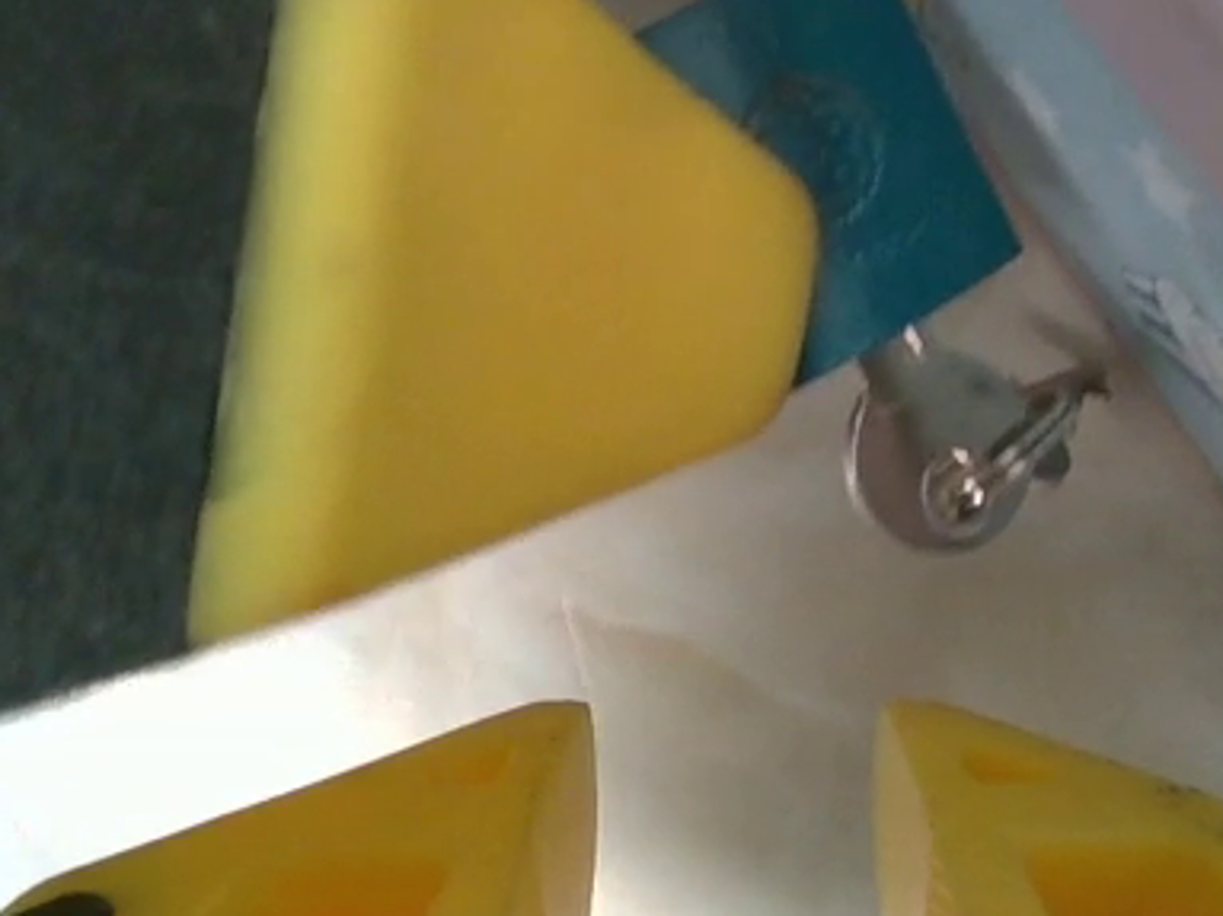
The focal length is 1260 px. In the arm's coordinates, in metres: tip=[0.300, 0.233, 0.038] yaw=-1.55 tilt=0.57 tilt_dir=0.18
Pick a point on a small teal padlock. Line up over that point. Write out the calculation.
Small teal padlock: at (844, 154)
Going straight down, the gripper lands at: (765, 689)
Error right in the picture: about 0.008 m
Error up in the picture: about 0.043 m
Picture right, in the arm's axes = (cos(yaw), sin(yaw)) = (cos(-1.55), sin(-1.55)) = (0.021, -1.000)
Picture up, in the arm's axes = (-sin(yaw), cos(yaw)) = (1.000, 0.021)
Move = error right * picture right + error up * picture up = 0.008 * (0.021, -1.000) + 0.043 * (1.000, 0.021) = (0.043, -0.007) m
Goal = tip + move = (0.300, 0.233) + (0.043, -0.007) = (0.343, 0.226) m
Distance to move = sqrt(0.043^2 + (-0.007)^2) = 0.044 m
Lined up before the move (within 0.02 m)? 0.044 >= 0.02, so no
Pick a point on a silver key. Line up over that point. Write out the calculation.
Silver key: at (953, 454)
Going straight down, the gripper lands at: (765, 689)
Error right in the picture: about 0.017 m
Error up in the picture: about 0.023 m
Picture right, in the arm's axes = (cos(yaw), sin(yaw)) = (cos(-1.55), sin(-1.55)) = (0.021, -1.000)
Picture up, in the arm's axes = (-sin(yaw), cos(yaw)) = (1.000, 0.021)
Move = error right * picture right + error up * picture up = 0.017 * (0.021, -1.000) + 0.023 * (1.000, 0.021) = (0.023, -0.017) m
Goal = tip + move = (0.300, 0.233) + (0.023, -0.017) = (0.323, 0.216) m
Distance to move = sqrt(0.023^2 + (-0.017)^2) = 0.029 m
Lined up before the move (within 0.02 m)? 0.029 >= 0.02, so no
